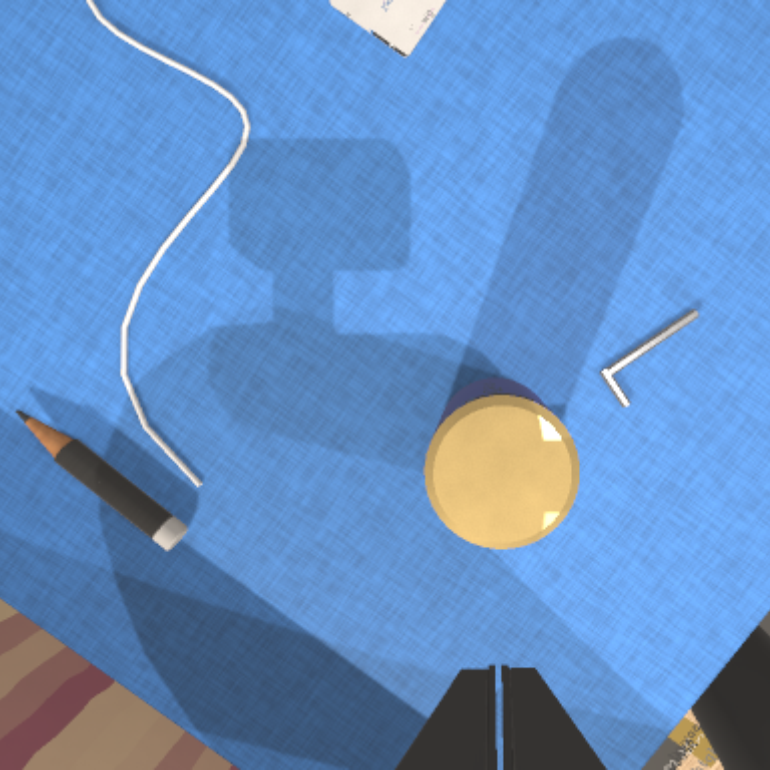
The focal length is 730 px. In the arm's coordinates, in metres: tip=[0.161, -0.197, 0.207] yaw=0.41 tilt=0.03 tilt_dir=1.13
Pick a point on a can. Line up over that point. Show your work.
Can: pixel (500, 466)
Where the gripper would land: (485, 466)
Error right in the picture: about 0.006 m
Error up in the picture: about -0.001 m
Picture right, in the arm's axes = (cos(yaw), sin(yaw)) = (cos(0.41), sin(0.41)) = (0.917, 0.399)
Picture up, in the arm's axes = (-sin(yaw), cos(yaw)) = (-0.399, 0.917)
Move = error right * picture right + error up * picture up = 0.006 * (0.917, 0.399) + (-0.001) * (-0.399, 0.917) = (0.006, 0.001) m
Goal = tip + move = (0.161, -0.197) + (0.006, 0.001) = (0.167, -0.196) m
Length of the move = sqrt(0.006^2 + 0.001^2) = 0.006 m
Lined up before moving (within 0.02 m)? 0.006 < 0.02, so yes
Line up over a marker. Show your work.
Marker: pixel (109, 484)
Where the gripper would land: (485, 466)
Error right in the picture: about -0.212 m
Error up in the picture: about -0.027 m
Picture right, in the arm's axes = (cos(yaw), sin(yaw)) = (cos(0.41), sin(0.41)) = (0.917, 0.399)
Picture up, in the arm's axes = (-sin(yaw), cos(yaw)) = (-0.399, 0.917)
Move = error right * picture right + error up * picture up = -0.212 * (0.917, 0.399) + (-0.027) * (-0.399, 0.917) = (-0.184, -0.109) m
Goal = tip + move = (0.161, -0.197) + (-0.184, -0.109) = (-0.023, -0.306) m
Length of the move = sqrt((-0.184)^2 + (-0.109)^2) = 0.214 m
Lined up before moving (within 0.02 m)? 0.214 >= 0.02, so no
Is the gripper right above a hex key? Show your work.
Hex key: pixel (640, 351)
Where the gripper would land: (485, 466)
Error right in the picture: about 0.091 m
Error up in the picture: about 0.042 m
Picture right, in the arm's axes = (cos(yaw), sin(yaw)) = (cos(0.41), sin(0.41)) = (0.917, 0.399)
Picture up, in the arm's axes = (-sin(yaw), cos(yaw)) = (-0.399, 0.917)
Move = error right * picture right + error up * picture up = 0.091 * (0.917, 0.399) + 0.042 * (-0.399, 0.917) = (0.067, 0.075) m
Goal = tip + move = (0.161, -0.197) + (0.067, 0.075) = (0.228, -0.122) m
Length of the move = sqrt(0.067^2 + 0.075^2) = 0.101 m
Lined up (within 0.02 m)? 0.101 >= 0.02, so no
